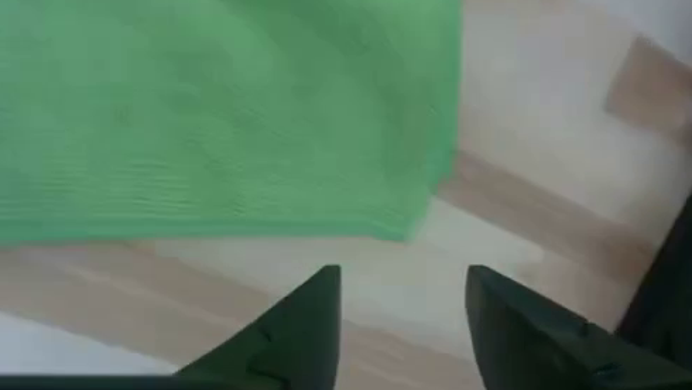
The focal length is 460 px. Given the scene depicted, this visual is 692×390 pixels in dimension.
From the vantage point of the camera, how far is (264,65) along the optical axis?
148 millimetres

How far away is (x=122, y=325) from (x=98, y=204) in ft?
0.143

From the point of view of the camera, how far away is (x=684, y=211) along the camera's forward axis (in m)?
0.178

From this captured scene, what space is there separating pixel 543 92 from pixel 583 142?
0.084 feet

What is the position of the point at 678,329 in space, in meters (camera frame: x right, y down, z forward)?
(0.125, 0.051, 0.167)

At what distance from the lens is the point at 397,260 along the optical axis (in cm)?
16.9

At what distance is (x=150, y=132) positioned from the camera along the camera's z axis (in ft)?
0.485

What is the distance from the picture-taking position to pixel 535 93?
16.1 cm

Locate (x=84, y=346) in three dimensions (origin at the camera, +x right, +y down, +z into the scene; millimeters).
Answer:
(-91, 53, 161)

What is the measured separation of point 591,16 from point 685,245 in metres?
0.096

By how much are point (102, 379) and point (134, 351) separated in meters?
0.144

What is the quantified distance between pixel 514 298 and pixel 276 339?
0.045m

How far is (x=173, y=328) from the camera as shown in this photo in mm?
163

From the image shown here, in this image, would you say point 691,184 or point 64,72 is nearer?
point 64,72

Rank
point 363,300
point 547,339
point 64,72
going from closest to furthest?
point 547,339
point 64,72
point 363,300

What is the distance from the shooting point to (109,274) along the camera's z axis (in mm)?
156

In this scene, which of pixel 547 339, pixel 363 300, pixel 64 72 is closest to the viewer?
pixel 547 339

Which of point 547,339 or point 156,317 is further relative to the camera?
point 156,317

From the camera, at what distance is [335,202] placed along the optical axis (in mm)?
160

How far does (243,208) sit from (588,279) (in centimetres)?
13.7

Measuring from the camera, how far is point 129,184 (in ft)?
0.494

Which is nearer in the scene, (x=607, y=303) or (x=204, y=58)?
(x=204, y=58)

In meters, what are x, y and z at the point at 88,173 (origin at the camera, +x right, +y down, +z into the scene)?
(-0.082, -0.007, 0.148)
